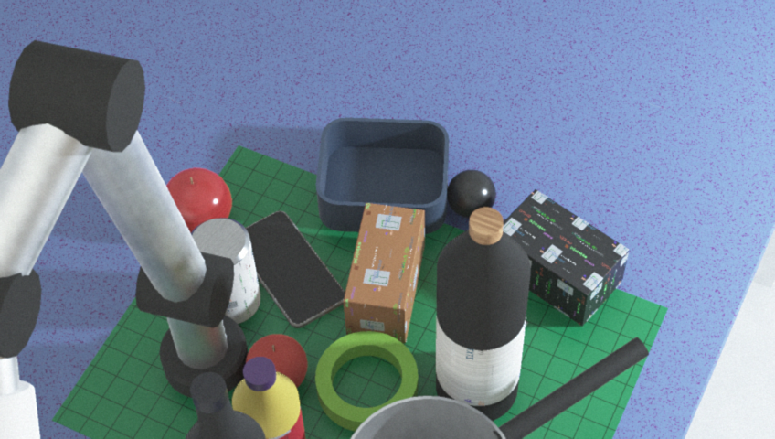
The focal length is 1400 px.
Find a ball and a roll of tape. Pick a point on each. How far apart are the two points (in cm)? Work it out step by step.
Ball: pixel (471, 192), depth ≈ 158.0 cm
Roll of tape: pixel (353, 350), depth ≈ 150.7 cm
Gap across the image ≈ 21.7 cm
Depth gap = 158.0 - 150.7 = 7.3 cm
Distance = sqrt(gap across the image^2 + depth gap^2) = sqrt(21.7^2 + 7.3^2) = 22.9 cm
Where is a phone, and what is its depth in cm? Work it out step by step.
Pixel: (292, 271)
Edges: (264, 287), (314, 251)
Apparent span = sqrt((314 - 264)^2 + (287 - 251)^2) = 62 px
Real span ≈ 7.1 cm
Depth = focal length * real span / apparent span = 1400 * 7.1 / 62 = 160.3 cm
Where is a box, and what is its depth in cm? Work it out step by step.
Pixel: (385, 271)
Edges: (372, 330), (396, 207)
Apparent span = sqrt((396 - 372)^2 + (330 - 207)^2) = 125 px
Real span ≈ 14.1 cm
Depth = focal length * real span / apparent span = 1400 * 14.1 / 125 = 157.9 cm
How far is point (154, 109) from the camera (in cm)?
173.0
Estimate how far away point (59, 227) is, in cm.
163.2
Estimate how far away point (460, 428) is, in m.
1.42
